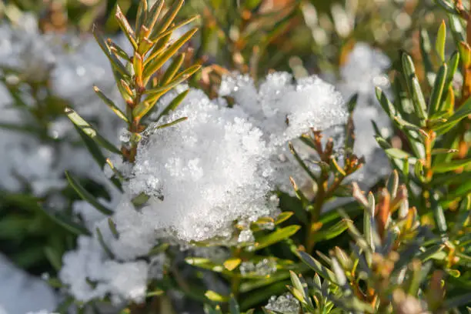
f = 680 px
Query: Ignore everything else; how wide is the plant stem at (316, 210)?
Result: 0.3 cm
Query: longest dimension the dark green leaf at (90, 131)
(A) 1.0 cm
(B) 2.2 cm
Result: (B)
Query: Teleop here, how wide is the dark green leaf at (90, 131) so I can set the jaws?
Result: 0.3 cm
